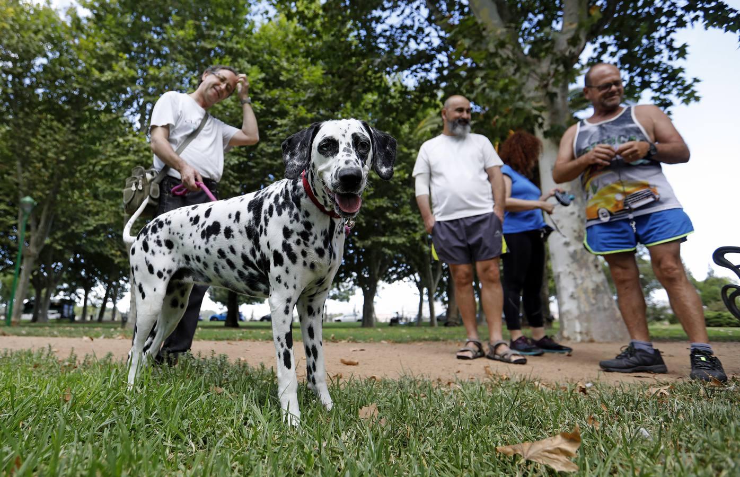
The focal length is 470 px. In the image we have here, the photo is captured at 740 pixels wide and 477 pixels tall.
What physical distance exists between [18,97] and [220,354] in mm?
20526

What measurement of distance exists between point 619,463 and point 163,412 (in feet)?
6.95

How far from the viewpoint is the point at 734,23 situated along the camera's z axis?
3510 millimetres

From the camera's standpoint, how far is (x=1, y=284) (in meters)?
53.4

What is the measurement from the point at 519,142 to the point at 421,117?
41.1ft

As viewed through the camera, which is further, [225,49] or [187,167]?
[225,49]

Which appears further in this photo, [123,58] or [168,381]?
[123,58]

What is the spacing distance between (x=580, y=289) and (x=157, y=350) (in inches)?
272

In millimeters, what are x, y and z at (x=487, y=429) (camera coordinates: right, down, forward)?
(590, 958, 2352)

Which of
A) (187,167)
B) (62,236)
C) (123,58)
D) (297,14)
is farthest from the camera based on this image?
(62,236)

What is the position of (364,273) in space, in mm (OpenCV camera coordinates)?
(-326, 2245, 30250)

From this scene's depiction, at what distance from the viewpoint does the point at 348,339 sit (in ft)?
31.2

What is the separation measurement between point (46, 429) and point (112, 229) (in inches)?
1006

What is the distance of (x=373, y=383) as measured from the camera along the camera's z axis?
357cm

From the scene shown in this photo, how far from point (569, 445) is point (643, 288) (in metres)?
3.48

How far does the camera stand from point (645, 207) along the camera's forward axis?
13.7 ft

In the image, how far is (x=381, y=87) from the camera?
11.1 meters

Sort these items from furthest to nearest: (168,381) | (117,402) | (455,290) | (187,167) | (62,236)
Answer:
1. (62,236)
2. (455,290)
3. (187,167)
4. (168,381)
5. (117,402)

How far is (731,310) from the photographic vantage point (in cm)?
288

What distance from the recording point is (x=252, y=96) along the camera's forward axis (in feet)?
60.2

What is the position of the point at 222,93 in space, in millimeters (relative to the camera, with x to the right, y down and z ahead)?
(-1437, -1417, 4555)

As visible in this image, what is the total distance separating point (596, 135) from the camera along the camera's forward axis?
458 cm

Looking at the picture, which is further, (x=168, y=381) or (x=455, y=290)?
(x=455, y=290)
